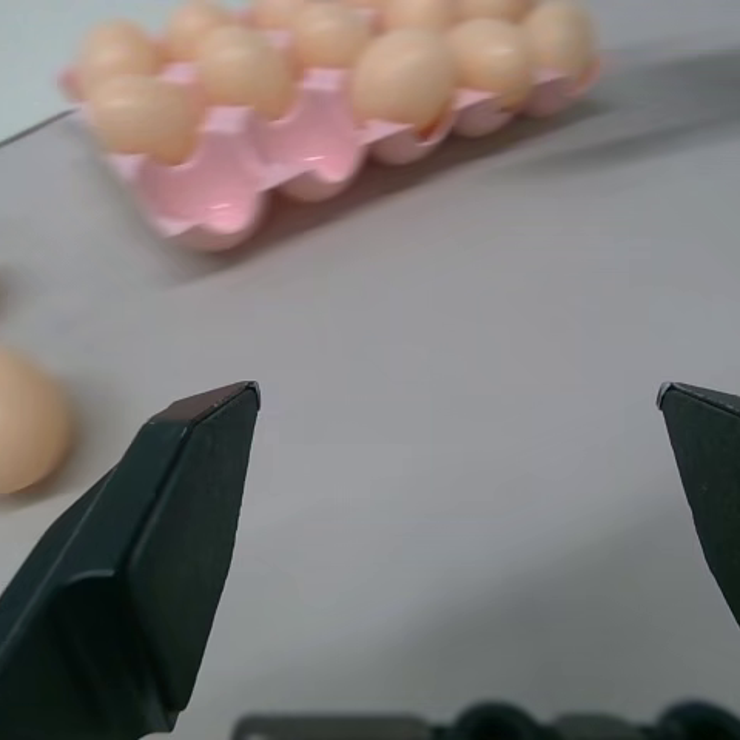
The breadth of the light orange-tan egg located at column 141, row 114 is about 1.6 in.
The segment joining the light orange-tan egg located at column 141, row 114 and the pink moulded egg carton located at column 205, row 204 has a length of 1.6 in.
